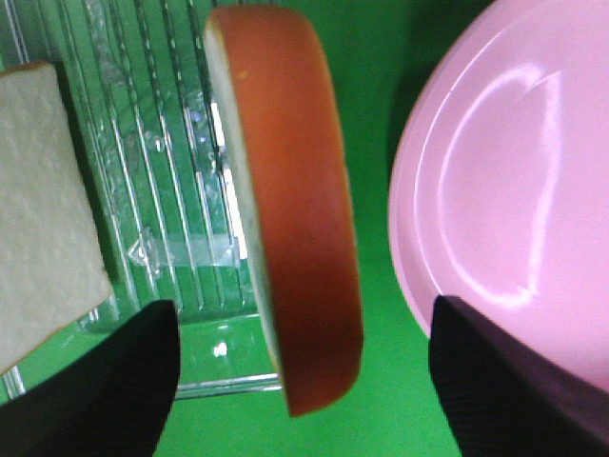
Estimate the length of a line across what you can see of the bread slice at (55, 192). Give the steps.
Physical span ≈ 10.6 cm
Opposite edges: (55, 75), (55, 330)
Span in the image = 330 - 75 = 255 px
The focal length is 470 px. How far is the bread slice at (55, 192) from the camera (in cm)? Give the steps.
Depth = focal length · physical span / span in the image = 470 · 10.6 / 255 = 19.5 cm
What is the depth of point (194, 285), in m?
0.24
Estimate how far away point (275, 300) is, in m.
0.09
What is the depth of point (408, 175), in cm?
19.9
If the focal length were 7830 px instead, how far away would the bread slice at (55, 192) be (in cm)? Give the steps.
Depth = focal length · physical span / span in the image = 7830 · 10.6 / 255 = 325.5 cm
